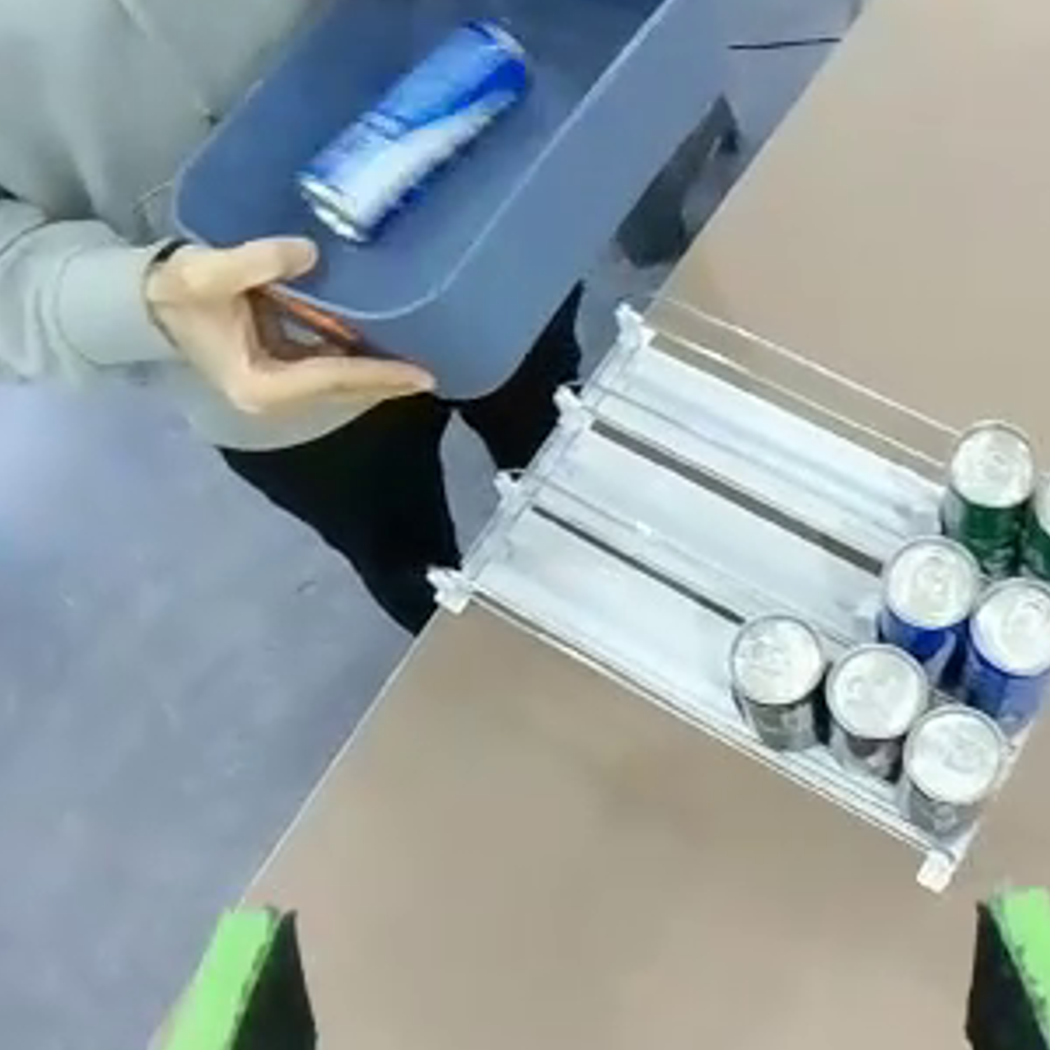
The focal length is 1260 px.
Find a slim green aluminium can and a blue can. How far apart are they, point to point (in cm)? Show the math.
Slim green aluminium can: at (992, 467), depth ≈ 66.4 cm
Blue can: at (470, 82), depth ≈ 65.9 cm
Difference across the image ≈ 35.4 cm
Depth difference = 66.4 - 65.9 = 0.5 cm
Straight-line distance = √(difference across the image² + depth difference²) = √(35.4² + 0.5²) = 35.4 cm
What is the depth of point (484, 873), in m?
0.762
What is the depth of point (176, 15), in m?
0.610
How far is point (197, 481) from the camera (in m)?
1.988
